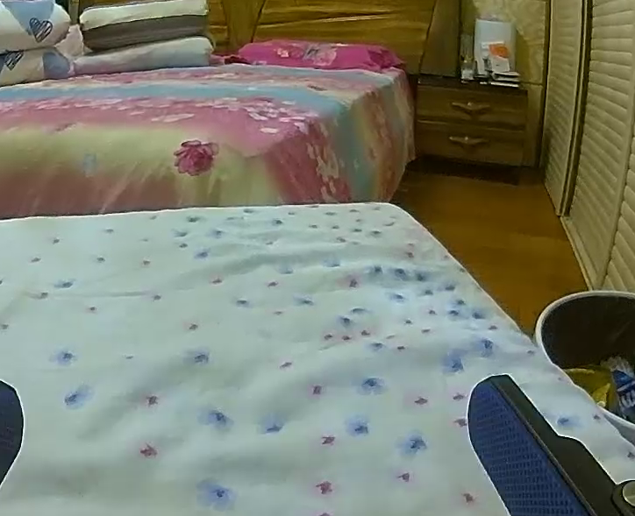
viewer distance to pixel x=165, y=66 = 2.0 meters.
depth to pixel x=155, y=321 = 0.3 meters.
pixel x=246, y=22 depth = 2.6 meters.
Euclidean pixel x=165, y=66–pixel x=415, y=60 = 1.2 meters.
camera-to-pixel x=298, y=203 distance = 0.8 meters.
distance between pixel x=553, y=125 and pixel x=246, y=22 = 1.6 meters.
